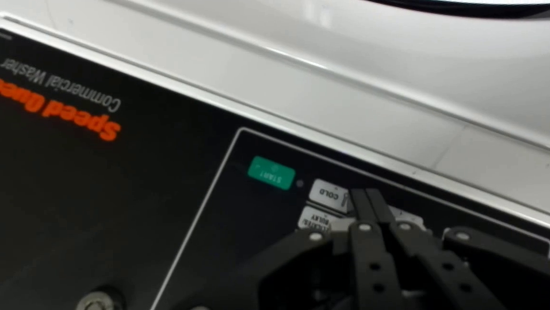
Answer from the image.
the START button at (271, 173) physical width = 0.5 in.
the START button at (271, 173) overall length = 1.0 in.
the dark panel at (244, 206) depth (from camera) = 7.0 in.
